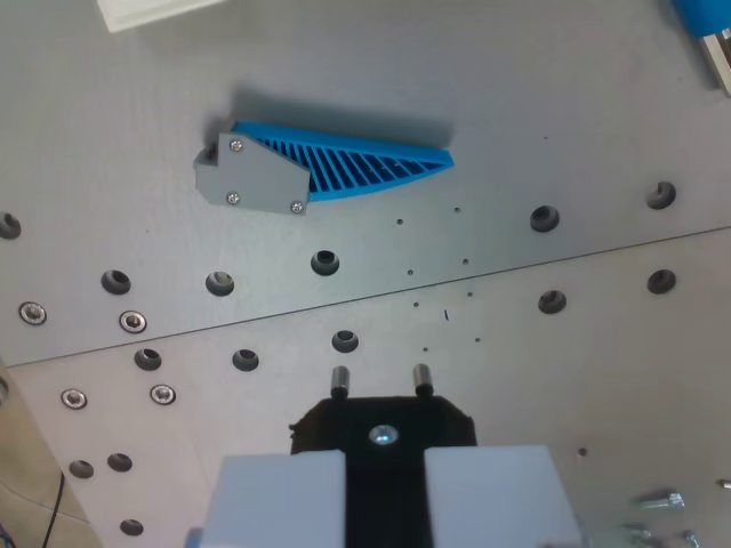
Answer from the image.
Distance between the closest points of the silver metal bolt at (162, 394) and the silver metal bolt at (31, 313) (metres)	0.085 metres
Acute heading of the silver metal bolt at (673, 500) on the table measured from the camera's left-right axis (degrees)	1°
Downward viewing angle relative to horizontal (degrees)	63°
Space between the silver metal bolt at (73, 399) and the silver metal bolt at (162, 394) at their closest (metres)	0.044 metres
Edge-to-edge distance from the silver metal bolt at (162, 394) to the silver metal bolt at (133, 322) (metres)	0.045 metres
